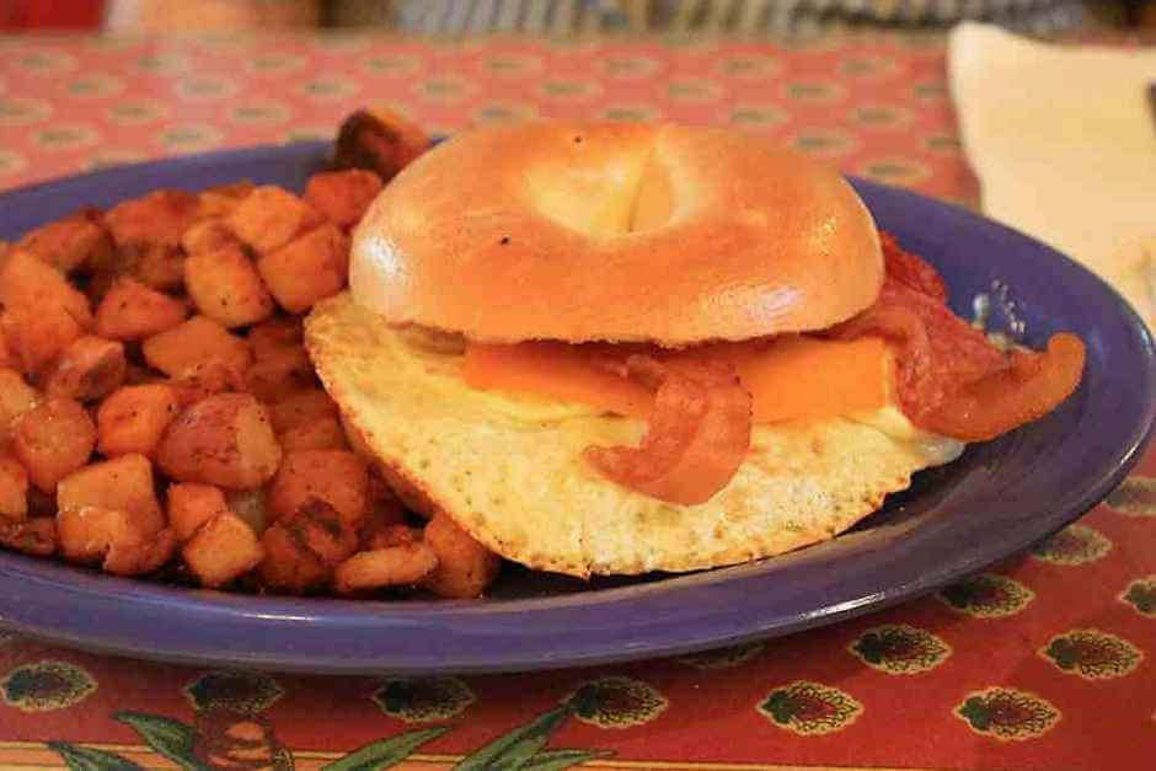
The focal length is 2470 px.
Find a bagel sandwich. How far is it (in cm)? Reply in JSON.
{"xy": [651, 349], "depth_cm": 50.7}
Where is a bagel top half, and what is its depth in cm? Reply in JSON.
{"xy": [615, 236], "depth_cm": 51.4}
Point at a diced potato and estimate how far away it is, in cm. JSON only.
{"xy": [221, 444], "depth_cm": 50.1}
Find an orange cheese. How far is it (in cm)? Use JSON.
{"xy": [754, 362], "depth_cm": 51.3}
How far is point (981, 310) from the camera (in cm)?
60.4
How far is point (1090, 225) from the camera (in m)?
0.669
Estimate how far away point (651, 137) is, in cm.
56.8
